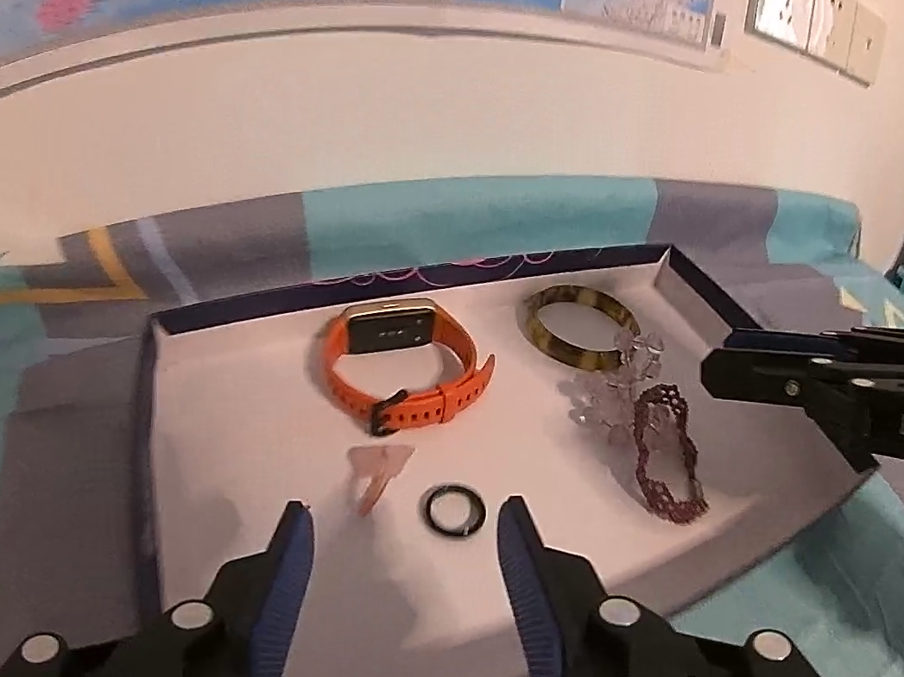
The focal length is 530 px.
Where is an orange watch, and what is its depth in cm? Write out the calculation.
Location: (388, 325)
Edge pixels: (344, 310), (453, 416)
Span in pixels = sqrt((453 - 344)**2 + (416 - 310)**2) = 152 px
Actual span ~ 6.7 cm
Distance = focal length * actual span / span in pixels = 530 * 6.7 / 152 = 23.4 cm
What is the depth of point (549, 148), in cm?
31.9
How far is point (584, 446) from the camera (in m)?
0.21
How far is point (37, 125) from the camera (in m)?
0.21
